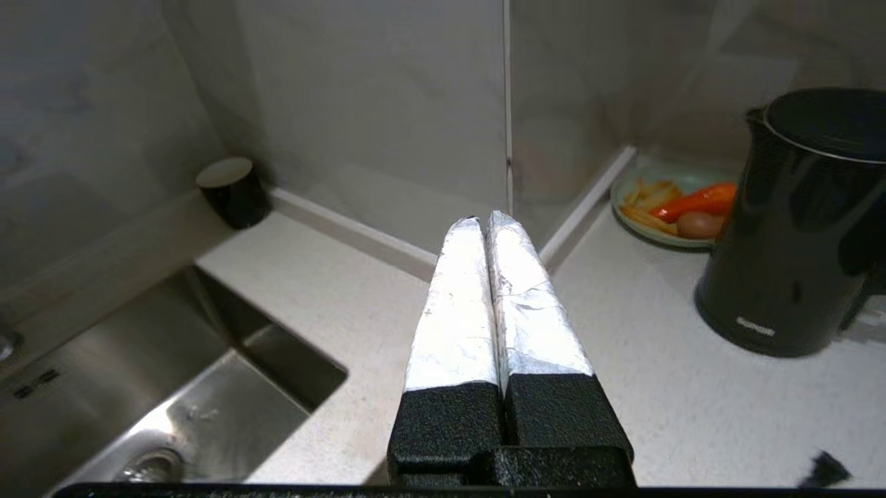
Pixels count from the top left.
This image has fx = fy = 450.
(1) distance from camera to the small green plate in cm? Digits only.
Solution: 62.8
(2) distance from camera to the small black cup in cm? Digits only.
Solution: 72.2
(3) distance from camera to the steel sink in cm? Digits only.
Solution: 74.9
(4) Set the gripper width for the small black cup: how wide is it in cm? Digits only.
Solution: 8.7
